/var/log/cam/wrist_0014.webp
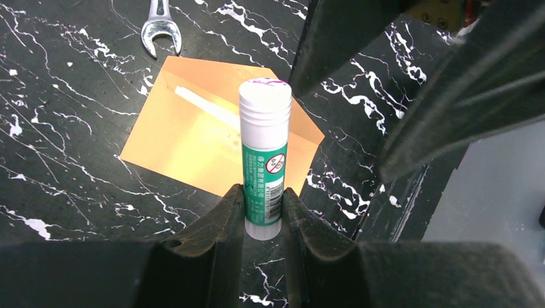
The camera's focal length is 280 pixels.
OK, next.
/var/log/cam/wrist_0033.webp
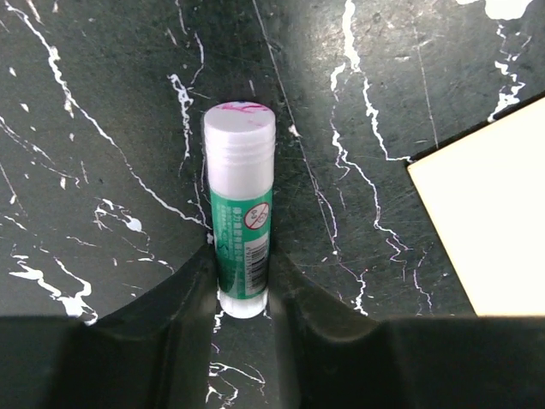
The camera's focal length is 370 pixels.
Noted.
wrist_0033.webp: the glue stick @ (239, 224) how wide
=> Roughly 1.8 centimetres
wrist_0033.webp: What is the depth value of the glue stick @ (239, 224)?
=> Roughly 11.4 centimetres
